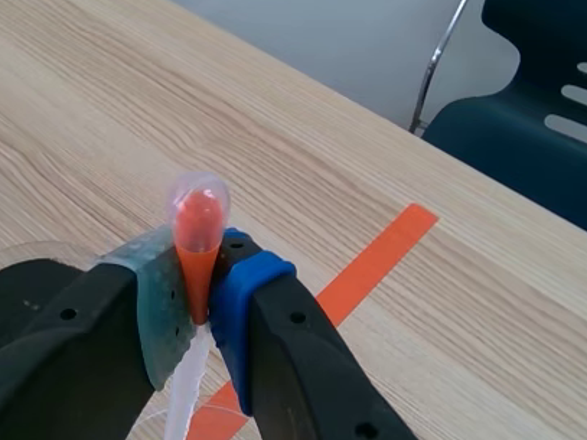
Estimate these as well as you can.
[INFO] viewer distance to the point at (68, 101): 39 cm.
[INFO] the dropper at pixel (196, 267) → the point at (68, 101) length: 33 cm.
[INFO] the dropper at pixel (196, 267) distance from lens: 10 cm.
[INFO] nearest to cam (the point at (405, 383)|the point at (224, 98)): The point at (405, 383).
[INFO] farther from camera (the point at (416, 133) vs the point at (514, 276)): The point at (416, 133).
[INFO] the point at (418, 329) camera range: 30 cm.
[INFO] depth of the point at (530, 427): 27 cm.
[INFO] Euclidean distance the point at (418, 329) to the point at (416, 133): 77 cm.
